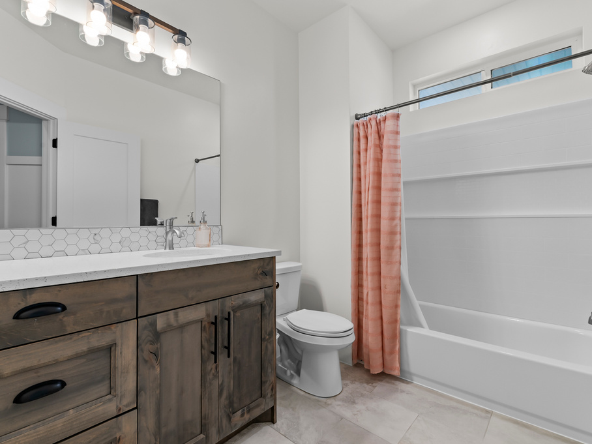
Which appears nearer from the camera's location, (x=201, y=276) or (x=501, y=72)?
(x=201, y=276)

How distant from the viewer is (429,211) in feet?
8.54

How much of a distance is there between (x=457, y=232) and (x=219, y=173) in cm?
195

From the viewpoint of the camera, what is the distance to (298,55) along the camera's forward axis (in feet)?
8.58

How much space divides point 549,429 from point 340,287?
1.37 metres

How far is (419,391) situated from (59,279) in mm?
1959

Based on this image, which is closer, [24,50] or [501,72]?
[24,50]

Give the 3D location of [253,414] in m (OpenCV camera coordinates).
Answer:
(-0.20, 0.93, 1.46)

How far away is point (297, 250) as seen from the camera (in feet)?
8.30

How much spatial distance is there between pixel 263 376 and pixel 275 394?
15 centimetres

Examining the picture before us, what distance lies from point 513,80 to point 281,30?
6.50ft

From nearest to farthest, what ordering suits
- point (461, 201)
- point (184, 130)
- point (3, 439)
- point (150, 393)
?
point (3, 439)
point (150, 393)
point (184, 130)
point (461, 201)

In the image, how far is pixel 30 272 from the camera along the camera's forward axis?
0.95 metres

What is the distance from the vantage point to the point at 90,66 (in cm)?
151

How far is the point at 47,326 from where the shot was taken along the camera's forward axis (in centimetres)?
90

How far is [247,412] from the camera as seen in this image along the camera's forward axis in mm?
1429

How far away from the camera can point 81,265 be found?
109cm

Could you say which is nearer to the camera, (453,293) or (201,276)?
(201,276)

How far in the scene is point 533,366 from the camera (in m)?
1.48

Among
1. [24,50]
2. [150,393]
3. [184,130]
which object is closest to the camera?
[150,393]

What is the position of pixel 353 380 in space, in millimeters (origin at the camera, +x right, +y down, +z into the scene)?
(392, 1066, 2003)

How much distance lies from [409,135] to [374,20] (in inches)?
39.0

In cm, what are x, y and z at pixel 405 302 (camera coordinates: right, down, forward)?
(78, 57, 209)
